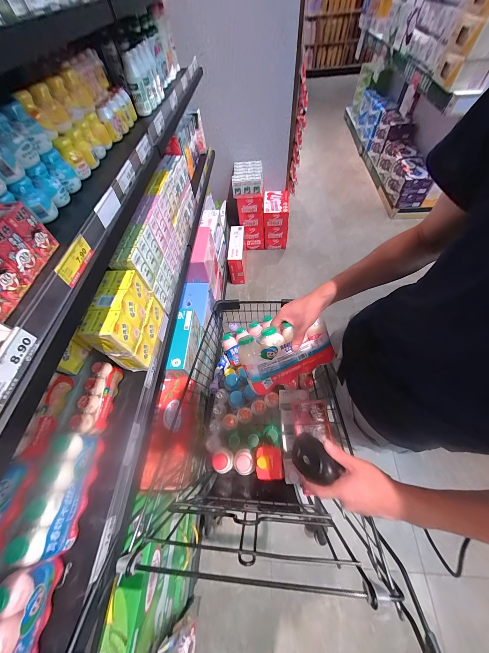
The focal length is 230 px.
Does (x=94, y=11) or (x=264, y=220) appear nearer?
(x=94, y=11)

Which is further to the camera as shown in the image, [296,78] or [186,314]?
[296,78]

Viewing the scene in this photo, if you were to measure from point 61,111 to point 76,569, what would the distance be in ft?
3.335

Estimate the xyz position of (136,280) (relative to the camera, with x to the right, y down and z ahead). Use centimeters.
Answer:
(-28.9, -12.4, 61.1)

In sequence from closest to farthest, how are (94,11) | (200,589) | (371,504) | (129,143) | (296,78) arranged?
(371,504), (94,11), (129,143), (200,589), (296,78)

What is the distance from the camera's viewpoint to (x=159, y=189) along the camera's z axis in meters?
0.770

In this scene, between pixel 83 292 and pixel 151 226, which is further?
pixel 151 226

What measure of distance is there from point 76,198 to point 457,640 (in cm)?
179.2

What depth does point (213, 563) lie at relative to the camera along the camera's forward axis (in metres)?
0.922

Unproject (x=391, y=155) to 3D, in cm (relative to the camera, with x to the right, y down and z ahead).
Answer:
(131.5, -152.9, 204.0)

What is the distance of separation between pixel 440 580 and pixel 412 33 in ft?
10.639

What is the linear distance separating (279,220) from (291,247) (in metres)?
0.289

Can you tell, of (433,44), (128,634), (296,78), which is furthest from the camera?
(433,44)

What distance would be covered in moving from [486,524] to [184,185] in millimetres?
1251

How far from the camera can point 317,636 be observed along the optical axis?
2.773 ft

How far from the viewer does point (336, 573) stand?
885mm

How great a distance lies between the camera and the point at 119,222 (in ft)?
1.636

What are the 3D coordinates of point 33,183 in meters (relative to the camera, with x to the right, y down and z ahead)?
(-0.426, -0.289, 0.461)

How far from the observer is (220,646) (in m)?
0.849

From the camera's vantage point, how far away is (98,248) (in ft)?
1.440

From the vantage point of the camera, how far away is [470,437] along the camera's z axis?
0.898ft

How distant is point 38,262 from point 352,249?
201.5 cm

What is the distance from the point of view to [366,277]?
435 millimetres
